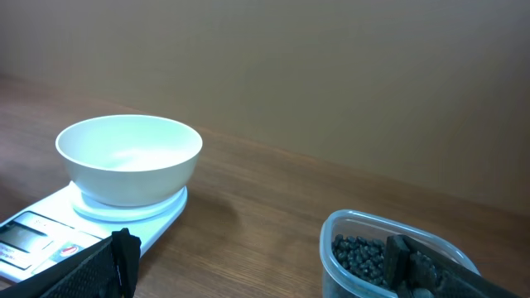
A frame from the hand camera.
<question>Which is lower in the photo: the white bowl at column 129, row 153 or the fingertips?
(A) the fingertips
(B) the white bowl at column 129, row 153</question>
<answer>A</answer>
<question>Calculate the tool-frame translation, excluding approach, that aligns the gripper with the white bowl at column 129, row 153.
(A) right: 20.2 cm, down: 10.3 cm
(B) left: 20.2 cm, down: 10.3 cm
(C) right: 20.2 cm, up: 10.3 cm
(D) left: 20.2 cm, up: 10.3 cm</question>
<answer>B</answer>
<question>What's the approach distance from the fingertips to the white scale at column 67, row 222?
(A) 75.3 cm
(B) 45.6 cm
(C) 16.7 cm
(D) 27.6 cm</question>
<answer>C</answer>
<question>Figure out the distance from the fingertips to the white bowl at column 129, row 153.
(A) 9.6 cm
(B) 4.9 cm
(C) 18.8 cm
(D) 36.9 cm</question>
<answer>D</answer>
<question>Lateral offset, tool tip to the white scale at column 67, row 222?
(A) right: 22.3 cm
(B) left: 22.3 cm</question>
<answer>B</answer>
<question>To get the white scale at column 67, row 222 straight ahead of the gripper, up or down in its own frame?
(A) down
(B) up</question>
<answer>A</answer>
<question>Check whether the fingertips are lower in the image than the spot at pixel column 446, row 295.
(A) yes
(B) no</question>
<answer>B</answer>
